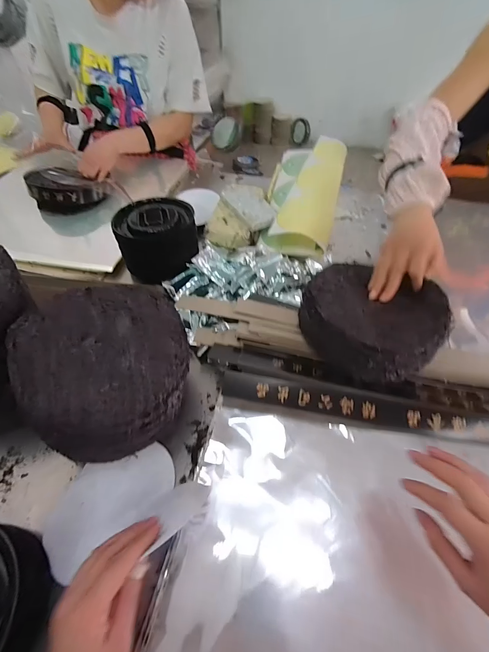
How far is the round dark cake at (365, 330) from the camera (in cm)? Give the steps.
Edge pixels: (298, 322), (451, 322)
Actual size ≈ 24.0 cm
Size in pixels = 451 − 298 = 153 px
Focal length ≈ 320 px
Distance from the camera = focal length × actual size ÷ size in pixels = 320 × 24.0 ÷ 153 = 50.2 cm
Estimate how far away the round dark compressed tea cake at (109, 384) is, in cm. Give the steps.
Edge pixels: (6, 367), (189, 367)
Actual size ≈ 24.2 cm
Size in pixels = 189 − 6 = 183 px
Distance from the camera = focal length × actual size ÷ size in pixels = 320 × 24.2 ÷ 183 = 42.3 cm
